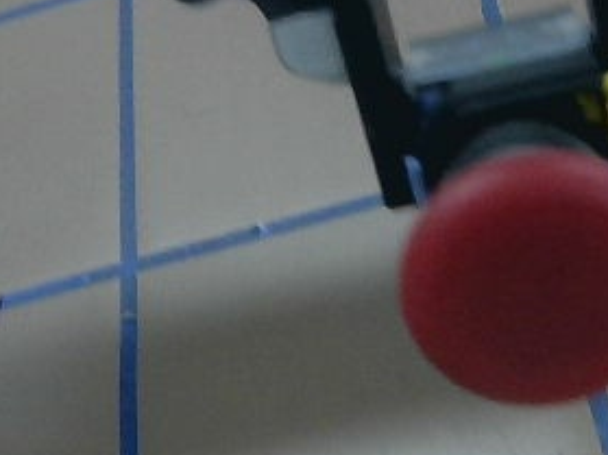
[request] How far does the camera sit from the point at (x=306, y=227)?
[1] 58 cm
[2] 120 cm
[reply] [1]
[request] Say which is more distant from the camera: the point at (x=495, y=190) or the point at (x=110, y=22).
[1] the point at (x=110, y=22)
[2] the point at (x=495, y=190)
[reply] [1]
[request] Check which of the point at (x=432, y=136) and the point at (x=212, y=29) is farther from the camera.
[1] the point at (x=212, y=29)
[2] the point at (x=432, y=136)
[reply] [1]
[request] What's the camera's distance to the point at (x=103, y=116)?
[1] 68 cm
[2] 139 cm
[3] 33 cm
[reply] [1]
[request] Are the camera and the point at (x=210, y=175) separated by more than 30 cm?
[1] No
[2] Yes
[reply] [2]
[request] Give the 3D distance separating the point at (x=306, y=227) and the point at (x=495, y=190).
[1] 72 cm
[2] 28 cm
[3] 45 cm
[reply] [3]
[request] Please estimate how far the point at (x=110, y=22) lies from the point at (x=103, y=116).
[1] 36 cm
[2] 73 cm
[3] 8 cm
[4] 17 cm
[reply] [3]
